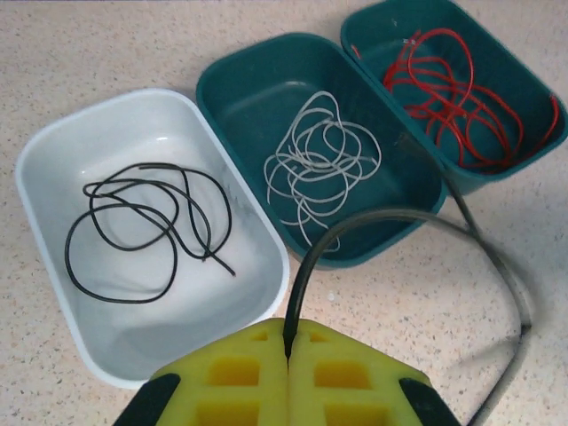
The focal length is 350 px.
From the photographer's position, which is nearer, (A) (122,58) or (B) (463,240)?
(B) (463,240)

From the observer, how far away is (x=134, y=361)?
10.38 inches

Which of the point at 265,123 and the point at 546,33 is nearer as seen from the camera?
the point at 265,123

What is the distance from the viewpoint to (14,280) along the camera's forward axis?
312 millimetres

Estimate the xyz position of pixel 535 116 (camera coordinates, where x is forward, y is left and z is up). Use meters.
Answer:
(0.373, -0.275, 0.105)

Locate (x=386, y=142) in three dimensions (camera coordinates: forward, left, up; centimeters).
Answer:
(35.9, -10.7, 7.3)

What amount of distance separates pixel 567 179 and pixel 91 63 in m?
0.582

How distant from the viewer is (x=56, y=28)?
17.20 inches

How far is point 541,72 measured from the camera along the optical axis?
46.2 centimetres

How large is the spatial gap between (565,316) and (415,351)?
15.8 cm

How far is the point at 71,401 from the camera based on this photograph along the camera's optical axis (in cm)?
27.8

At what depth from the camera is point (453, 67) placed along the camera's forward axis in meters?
0.435

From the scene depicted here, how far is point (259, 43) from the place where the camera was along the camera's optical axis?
0.359 meters

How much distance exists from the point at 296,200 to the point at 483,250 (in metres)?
0.199

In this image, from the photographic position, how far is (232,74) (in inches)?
14.29

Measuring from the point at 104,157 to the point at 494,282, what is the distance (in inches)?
16.36

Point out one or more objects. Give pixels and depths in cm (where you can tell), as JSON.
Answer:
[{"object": "black cable", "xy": [302, 267]}, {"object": "whitish-grey cables", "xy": [324, 163]}, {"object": "white tray", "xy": [62, 143], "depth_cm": 31.6}]

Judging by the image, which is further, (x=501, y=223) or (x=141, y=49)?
(x=141, y=49)
